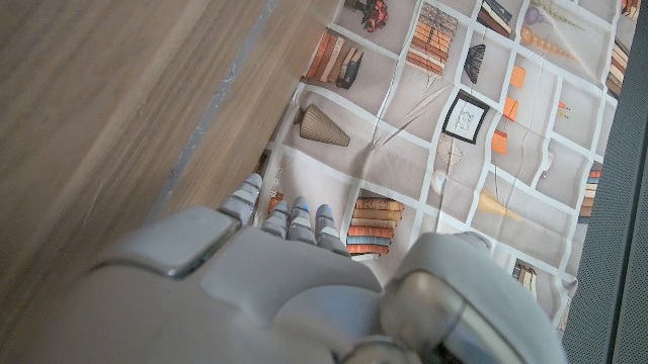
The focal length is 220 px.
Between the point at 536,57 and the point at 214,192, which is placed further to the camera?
the point at 536,57

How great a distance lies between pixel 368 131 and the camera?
54.8 centimetres

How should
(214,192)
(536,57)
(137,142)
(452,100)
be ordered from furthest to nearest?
(536,57) → (452,100) → (214,192) → (137,142)

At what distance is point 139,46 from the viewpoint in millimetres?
125

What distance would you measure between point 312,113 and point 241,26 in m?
0.31

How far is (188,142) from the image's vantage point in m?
0.21

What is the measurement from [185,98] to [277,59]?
7.73 inches

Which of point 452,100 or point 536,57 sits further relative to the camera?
point 536,57

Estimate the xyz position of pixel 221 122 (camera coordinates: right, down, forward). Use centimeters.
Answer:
(-12.0, -6.9, 25.2)

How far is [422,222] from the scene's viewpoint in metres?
0.52

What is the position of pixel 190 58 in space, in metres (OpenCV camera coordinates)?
(-0.101, -0.090, 0.166)

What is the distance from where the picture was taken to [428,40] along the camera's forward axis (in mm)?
596

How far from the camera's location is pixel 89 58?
4.11 inches

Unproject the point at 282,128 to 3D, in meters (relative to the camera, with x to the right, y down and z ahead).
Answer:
(-0.101, -0.125, 0.498)

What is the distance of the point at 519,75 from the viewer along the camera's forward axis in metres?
0.63

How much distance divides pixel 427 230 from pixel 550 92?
21.52 inches

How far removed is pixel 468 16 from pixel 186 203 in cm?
80.0

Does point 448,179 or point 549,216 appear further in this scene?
point 549,216

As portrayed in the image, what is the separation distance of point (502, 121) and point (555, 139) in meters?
0.17

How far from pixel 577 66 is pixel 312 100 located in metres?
0.80

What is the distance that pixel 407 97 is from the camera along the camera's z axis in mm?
567

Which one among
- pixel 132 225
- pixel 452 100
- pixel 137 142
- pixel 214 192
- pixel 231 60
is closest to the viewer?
pixel 137 142

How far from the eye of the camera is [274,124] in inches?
18.84
